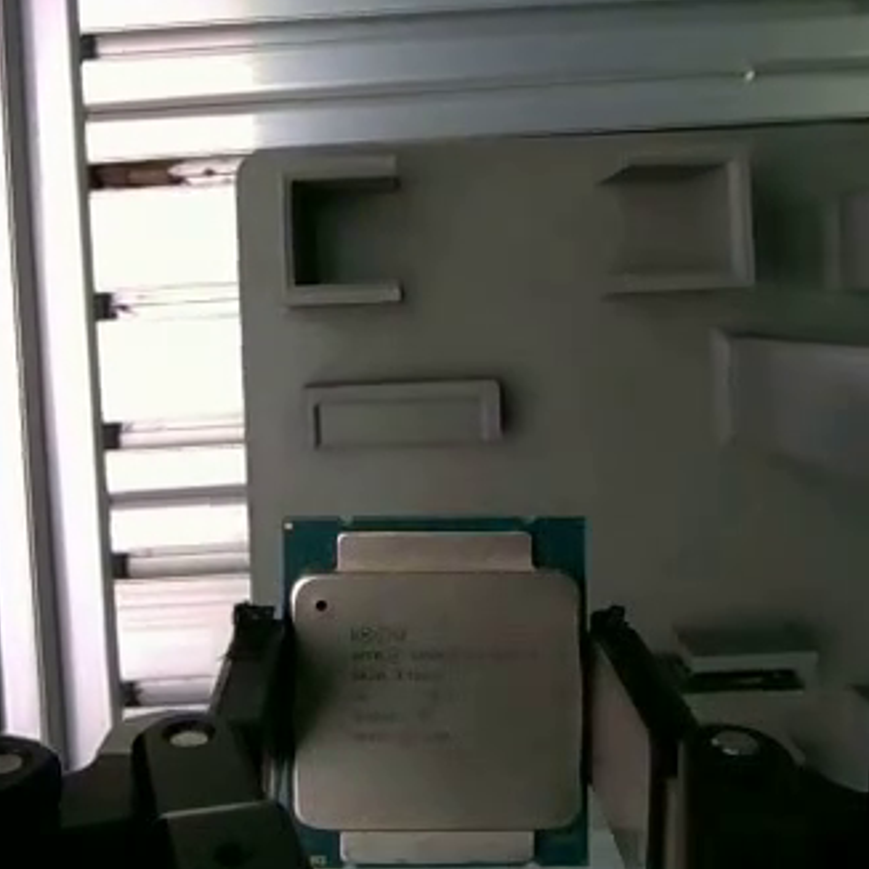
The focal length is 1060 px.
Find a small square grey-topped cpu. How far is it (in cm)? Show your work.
Pixel: (437, 660)
Edges: (435, 535), (435, 830)
Apparent size = 830 - 535 = 295 px
True size ≈ 4.2 cm
Depth = focal length · true size / apparent size = 1060 · 4.2 / 295 = 15.1 cm
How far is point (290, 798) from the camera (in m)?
0.153
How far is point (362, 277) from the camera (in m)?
0.314
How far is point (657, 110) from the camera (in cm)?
32.0
